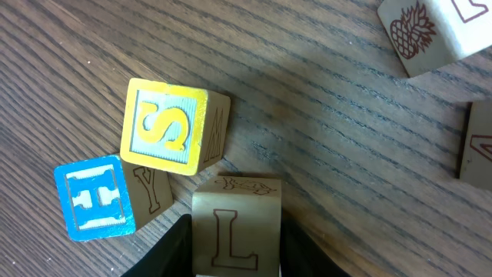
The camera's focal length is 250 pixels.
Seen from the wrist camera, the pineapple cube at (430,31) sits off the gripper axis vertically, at 6.9 centimetres up.
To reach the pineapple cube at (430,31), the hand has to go right.
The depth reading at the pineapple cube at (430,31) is 7.4 centimetres.
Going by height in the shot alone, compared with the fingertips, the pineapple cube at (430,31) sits higher.
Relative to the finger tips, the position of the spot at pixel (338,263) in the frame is lower.
